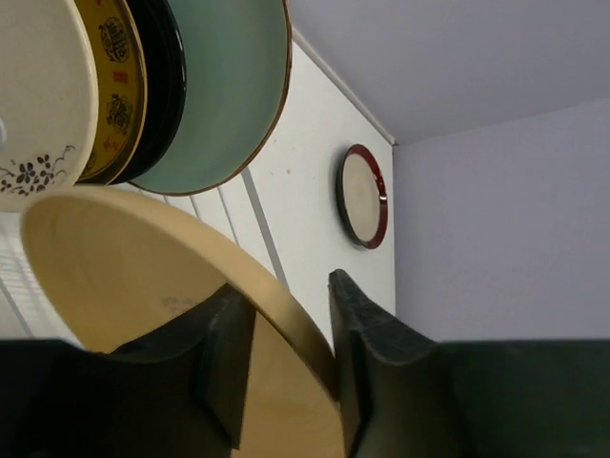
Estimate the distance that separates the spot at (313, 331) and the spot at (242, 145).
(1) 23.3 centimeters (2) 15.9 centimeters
2
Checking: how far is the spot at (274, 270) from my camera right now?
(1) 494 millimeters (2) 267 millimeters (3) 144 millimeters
1
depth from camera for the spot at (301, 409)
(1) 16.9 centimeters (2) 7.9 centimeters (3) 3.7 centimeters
1
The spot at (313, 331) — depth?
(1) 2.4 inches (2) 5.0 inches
2
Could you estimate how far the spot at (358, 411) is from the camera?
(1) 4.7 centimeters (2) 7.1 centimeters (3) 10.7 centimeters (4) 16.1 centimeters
2
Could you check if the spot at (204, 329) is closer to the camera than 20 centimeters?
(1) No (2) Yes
2
